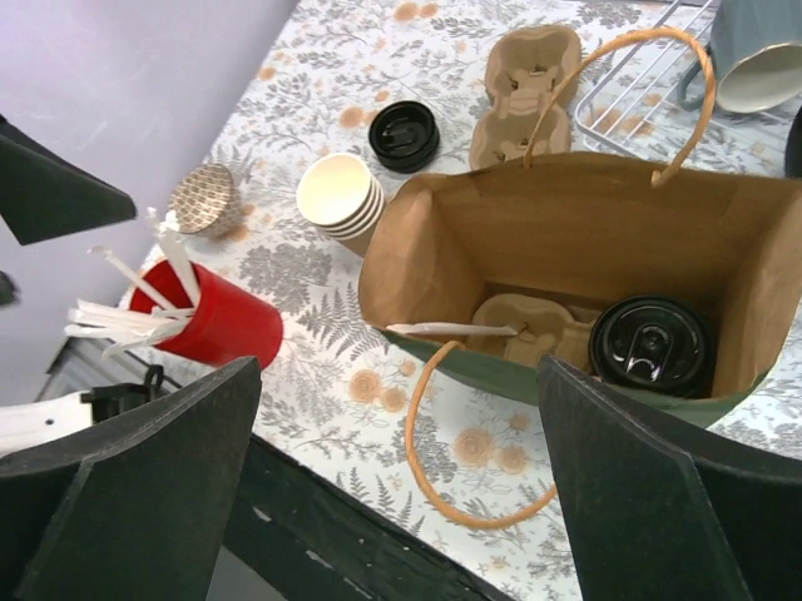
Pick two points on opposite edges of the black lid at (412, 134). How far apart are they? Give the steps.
Physical size: about 8.8 cm
Endpoints: (372, 148), (436, 126)
Apparent size = sqrt((436 - 372)^2 + (148 - 126)^2) = 68 px
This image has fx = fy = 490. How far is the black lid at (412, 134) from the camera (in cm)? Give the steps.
Depth = focal length * physical size / apparent size = 490 * 8.8 / 68 = 63.4 cm
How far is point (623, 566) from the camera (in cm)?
9.2
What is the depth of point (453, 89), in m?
0.687
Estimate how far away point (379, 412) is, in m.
0.568
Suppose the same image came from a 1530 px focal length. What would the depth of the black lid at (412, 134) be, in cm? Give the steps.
Depth = focal length * physical size / apparent size = 1530 * 8.8 / 68 = 198.0 cm
